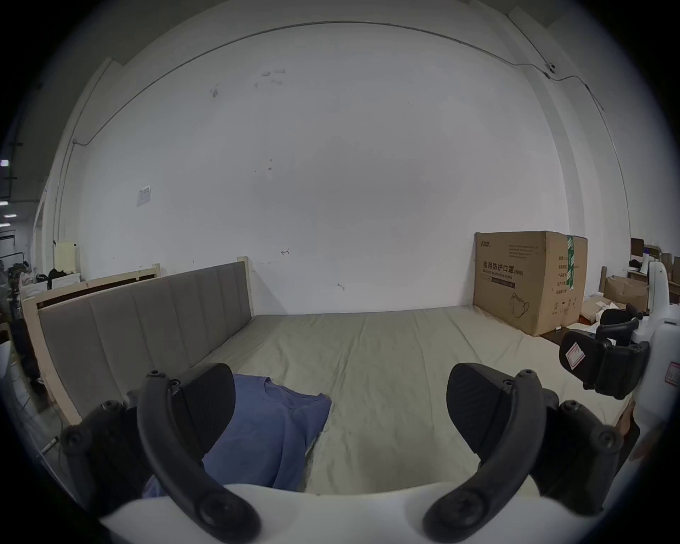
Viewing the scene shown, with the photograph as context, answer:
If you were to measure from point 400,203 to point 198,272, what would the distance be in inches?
44.28

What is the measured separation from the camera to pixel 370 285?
121.0cm

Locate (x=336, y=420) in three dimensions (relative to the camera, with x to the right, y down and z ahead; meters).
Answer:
(-0.010, 0.358, 0.405)

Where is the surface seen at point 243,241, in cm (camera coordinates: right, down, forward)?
(-61.9, -20.0, 118.9)

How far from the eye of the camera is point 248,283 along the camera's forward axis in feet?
3.883

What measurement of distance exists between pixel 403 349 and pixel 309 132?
4.345ft

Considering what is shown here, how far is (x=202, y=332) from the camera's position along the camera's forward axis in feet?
2.237

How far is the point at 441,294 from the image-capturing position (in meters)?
1.207

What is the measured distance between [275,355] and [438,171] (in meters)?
1.365

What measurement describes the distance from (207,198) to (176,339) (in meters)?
1.042

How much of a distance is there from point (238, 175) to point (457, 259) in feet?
5.054

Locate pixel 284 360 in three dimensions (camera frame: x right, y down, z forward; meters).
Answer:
(-0.206, 0.325, 0.686)

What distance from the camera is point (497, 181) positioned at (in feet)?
3.518

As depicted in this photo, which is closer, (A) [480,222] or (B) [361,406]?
(B) [361,406]

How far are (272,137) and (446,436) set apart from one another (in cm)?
162.5

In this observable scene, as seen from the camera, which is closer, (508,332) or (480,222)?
(508,332)

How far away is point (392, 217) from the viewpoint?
1147mm

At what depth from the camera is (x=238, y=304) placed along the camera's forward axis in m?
1.011

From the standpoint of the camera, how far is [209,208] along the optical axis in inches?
45.71

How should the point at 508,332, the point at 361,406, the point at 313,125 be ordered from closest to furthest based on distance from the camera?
1. the point at 361,406
2. the point at 508,332
3. the point at 313,125

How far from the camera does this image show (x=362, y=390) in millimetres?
519

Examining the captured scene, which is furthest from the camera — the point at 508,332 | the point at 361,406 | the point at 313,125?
the point at 313,125
